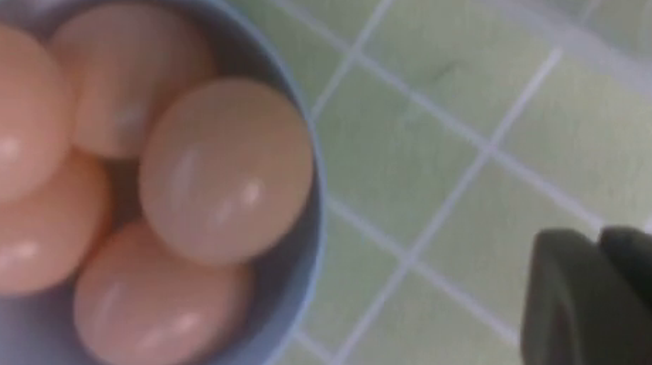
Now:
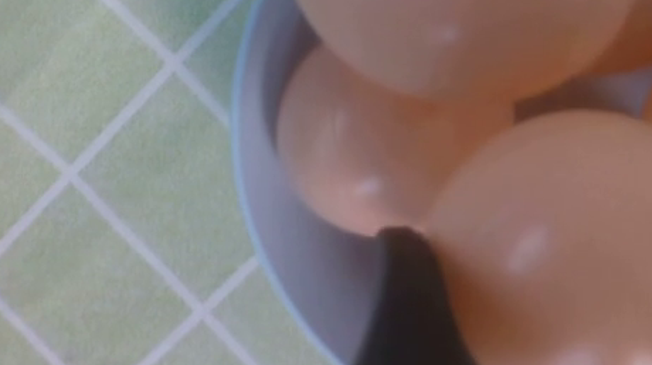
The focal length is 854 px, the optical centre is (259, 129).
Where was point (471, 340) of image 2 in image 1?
on the gripper
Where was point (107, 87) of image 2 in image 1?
out of view
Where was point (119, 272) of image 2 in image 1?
out of view
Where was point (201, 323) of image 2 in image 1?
out of view
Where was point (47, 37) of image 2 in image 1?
out of view
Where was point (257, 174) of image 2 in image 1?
out of view
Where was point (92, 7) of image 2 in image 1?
out of view
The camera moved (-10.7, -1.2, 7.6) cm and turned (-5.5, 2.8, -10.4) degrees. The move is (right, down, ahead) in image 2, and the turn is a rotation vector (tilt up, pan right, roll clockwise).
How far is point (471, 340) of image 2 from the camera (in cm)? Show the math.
In image 1: it moves with the camera, so can't triangulate
Estimated depth ≈ 10.5 cm
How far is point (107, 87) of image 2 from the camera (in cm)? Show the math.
In image 1: out of view, so can't triangulate
Estimated depth ≈ 21.6 cm
